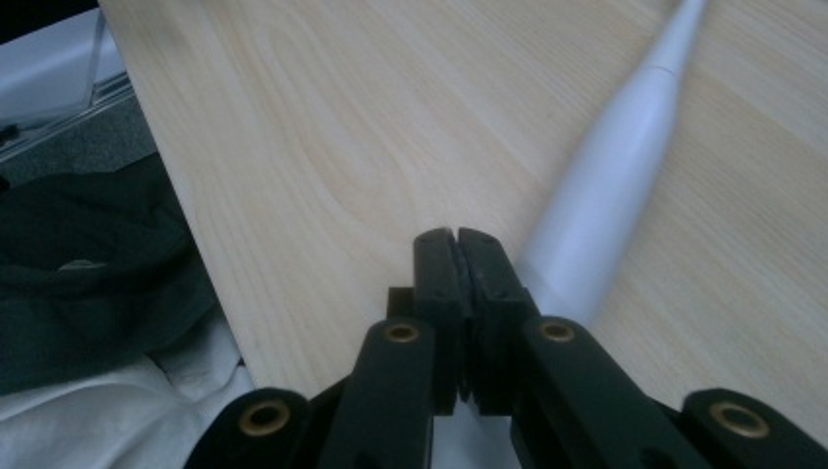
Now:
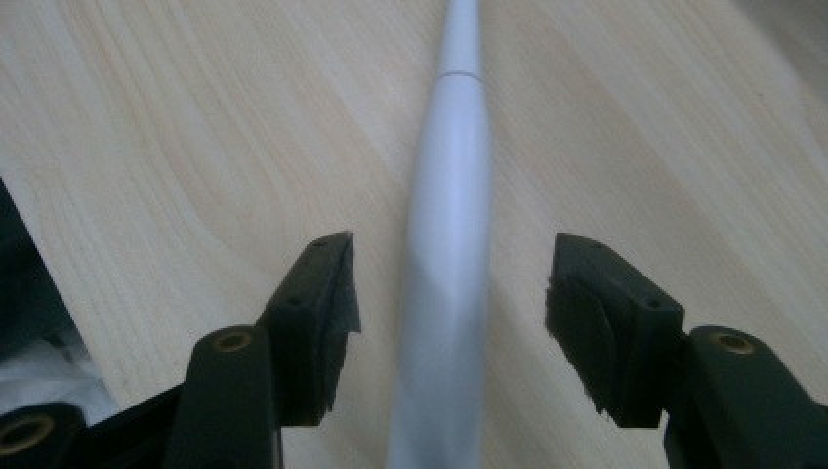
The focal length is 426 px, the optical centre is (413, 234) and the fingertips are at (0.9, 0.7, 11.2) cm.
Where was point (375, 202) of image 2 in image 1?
[499, 179]
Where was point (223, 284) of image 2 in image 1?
[354, 252]
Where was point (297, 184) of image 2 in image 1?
[423, 166]
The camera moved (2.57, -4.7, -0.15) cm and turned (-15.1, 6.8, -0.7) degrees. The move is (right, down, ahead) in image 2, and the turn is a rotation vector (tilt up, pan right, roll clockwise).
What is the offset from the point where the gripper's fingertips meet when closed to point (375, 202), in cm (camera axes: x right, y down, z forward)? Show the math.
In image 1: (499, 179)
Lens distortion: small
Without the rotation = (499, 179) rotated by (15.1, -6.8, 0.7) degrees = (453, 61)
Parallax in y = 61 − 202 = -141 px
Pixels from centre = 61 − 234 = -173 px
Depth = (focal length × move down − pixels from centre × move ahead) / parallax = (426 × (-4.7) − (-173) × (-0.15)) / (-141) = (-2002.2 − 25.95) / (-141) = -2028.15 / (-141) = 14.4 cm
Right of the camera = (x − centre x) × depth / focal length = (375 − 413) × 14.4 / 426 = -1.3 cm
Down from the camera = (y − centre y) × depth / focal length = (202 − 234) × 14.4 / 426 = -1.1 cm
From the fingertips = (right, down, depth) − fingertips = (-1.3, -1.1, 14.4) − (0.9, 0.7, 11.2) = (-2.2, -1.8, 3.2) cm
Between the fingers? no
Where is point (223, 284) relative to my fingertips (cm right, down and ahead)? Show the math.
In image 1: (354, 252)
Lens distortion: small
Without the rotation = (354, 252) rotated by (15.1, -6.8, 0.7) degrees = (299, 136)
Parallax in y = 136 − 284 = -148 px
Pixels from centre = 136 − 234 = -98 px
Depth = (focal length × move down − pixels from centre × move ahead) / parallax = (426 × (-4.7) − (-98) × (-0.15)) / (-148) = (-2002.2 − 14.7) / (-148) = -2016.9 / (-148) = 13.6 cm
Right of the camera = (x − centre x) × depth / focal length = (223 − 413) × 13.6 / 426 = -6.1 cm
Down from the camera = (y − centre y) × depth / focal length = (284 − 234) × 13.6 / 426 = 1.6 cm
From the fingertips = (right, down, depth) − fingertips = (-6.1, 1.6, 13.6) − (0.9, 0.7, 11.2) = (-7.0, 0.9, 2.4) cm
Between the fingers? no
